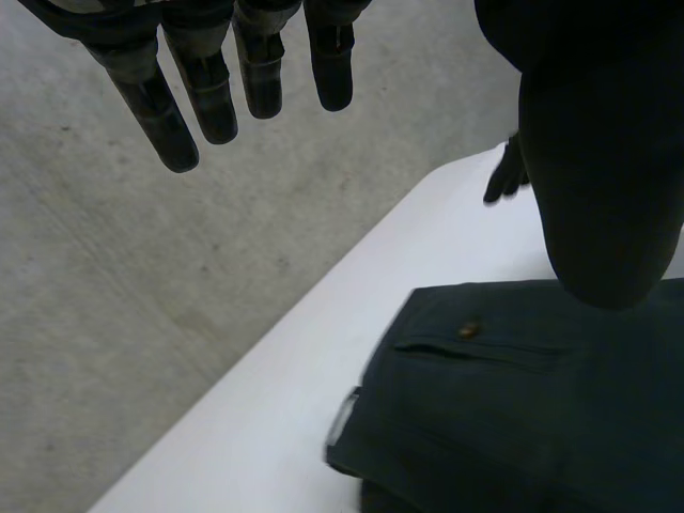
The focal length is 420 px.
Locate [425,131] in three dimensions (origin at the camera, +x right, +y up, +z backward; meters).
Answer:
(0.192, 0.297, -0.969)

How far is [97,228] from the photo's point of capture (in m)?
0.595

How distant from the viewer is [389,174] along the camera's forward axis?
2.957ft

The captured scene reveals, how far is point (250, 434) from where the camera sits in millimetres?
476

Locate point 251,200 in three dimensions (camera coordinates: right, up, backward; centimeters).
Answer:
(-15.8, 10.4, -72.7)

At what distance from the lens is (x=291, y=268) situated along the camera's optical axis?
2.499 feet

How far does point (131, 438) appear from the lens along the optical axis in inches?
23.79

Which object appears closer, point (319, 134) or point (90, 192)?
point (90, 192)

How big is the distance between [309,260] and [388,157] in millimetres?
298

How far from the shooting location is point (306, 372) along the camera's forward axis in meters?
0.516

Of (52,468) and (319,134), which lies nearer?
(52,468)

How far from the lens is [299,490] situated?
13.97 inches

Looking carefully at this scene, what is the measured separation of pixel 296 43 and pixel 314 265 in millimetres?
424

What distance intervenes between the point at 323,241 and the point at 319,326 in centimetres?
23.2

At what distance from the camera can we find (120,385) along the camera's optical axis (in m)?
0.600

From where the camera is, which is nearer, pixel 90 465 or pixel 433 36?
pixel 90 465

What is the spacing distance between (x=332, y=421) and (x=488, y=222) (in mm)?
331

